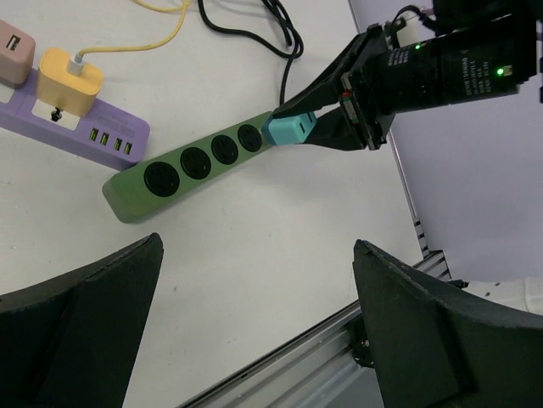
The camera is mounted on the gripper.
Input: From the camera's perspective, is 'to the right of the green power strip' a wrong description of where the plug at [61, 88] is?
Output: Yes
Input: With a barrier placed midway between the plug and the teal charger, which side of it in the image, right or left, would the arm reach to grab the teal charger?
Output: Right
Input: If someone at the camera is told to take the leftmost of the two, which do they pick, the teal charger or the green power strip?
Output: The green power strip
